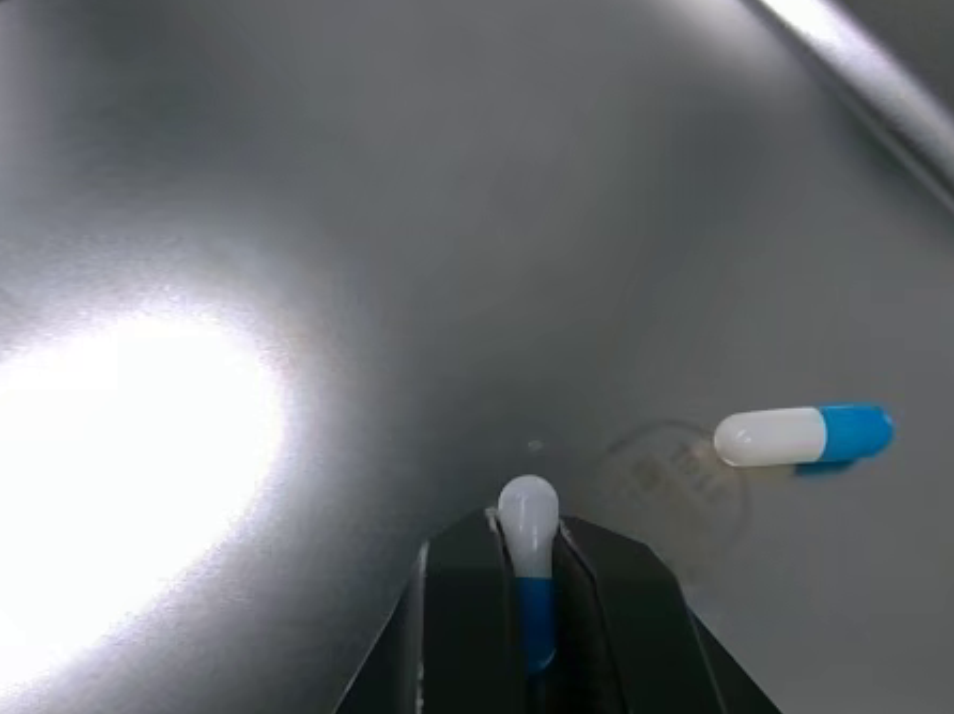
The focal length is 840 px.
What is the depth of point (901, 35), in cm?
13.3
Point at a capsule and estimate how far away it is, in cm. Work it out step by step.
Location: (833, 432)
Edge pixels: (715, 439), (892, 429)
Size in the image = √((892 − 715)² + (439 − 429)²) = 177 px
Actual size ≈ 2.5 cm
Distance from the camera = focal length × actual size ÷ size in the image = 840 × 2.5 ÷ 177 = 11.9 cm
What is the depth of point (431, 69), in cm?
12.7
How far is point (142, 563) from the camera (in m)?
0.100
